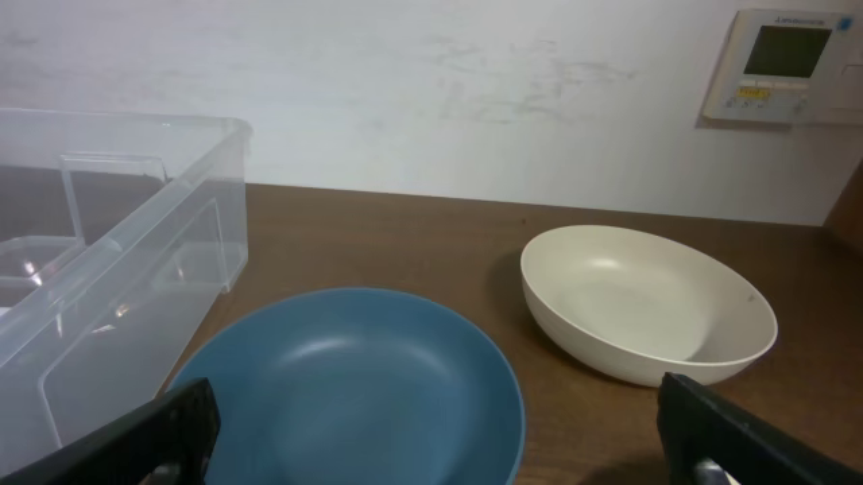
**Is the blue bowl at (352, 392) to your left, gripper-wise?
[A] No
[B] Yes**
[B]

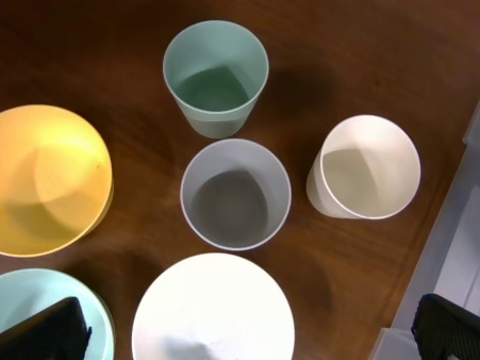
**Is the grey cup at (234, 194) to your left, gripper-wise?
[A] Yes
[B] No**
[A]

